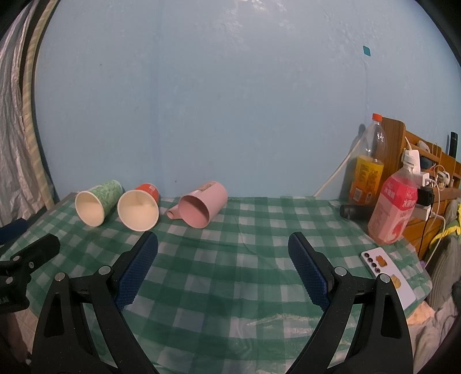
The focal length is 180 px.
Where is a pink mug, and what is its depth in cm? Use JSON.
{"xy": [197, 206], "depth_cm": 37.7}
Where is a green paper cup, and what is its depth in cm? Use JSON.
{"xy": [92, 203], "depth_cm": 34.4}
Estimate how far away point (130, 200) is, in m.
0.33
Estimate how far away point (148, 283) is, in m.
0.22
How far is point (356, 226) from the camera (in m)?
0.33
